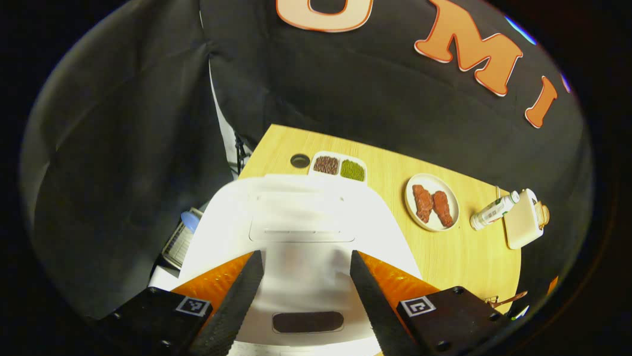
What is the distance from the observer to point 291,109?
2.225 ft

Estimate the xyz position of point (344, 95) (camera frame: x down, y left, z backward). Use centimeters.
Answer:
(-29.7, -9.3, -55.5)

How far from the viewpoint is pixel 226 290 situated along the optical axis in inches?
3.34

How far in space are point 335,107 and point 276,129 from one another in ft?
0.717

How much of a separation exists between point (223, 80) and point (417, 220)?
88.8 cm

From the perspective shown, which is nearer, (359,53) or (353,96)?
(359,53)

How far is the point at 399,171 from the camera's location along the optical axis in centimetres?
58.3

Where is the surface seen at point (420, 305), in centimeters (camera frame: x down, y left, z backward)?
(7.0, -5.3, -6.3)

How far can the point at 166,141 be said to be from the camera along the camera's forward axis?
0.524 m

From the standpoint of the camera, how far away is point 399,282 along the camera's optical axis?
0.321ft

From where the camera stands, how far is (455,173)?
62.3 cm

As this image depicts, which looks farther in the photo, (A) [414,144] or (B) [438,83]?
(A) [414,144]

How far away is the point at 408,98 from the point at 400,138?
6.77 inches

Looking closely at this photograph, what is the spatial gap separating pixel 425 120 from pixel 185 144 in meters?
0.902

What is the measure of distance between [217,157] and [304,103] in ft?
2.126

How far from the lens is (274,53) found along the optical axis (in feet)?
1.634

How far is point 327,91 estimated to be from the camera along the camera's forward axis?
0.562 meters

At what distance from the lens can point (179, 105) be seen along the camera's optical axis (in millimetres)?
514

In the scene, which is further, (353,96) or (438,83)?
(353,96)

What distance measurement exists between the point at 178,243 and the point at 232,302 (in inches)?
40.20

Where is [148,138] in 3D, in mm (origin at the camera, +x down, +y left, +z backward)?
(-148, 530, -427)

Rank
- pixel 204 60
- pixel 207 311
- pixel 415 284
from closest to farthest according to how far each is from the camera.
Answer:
pixel 207 311 → pixel 415 284 → pixel 204 60

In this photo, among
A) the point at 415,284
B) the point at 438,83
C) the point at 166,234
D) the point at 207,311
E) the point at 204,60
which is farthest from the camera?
the point at 166,234
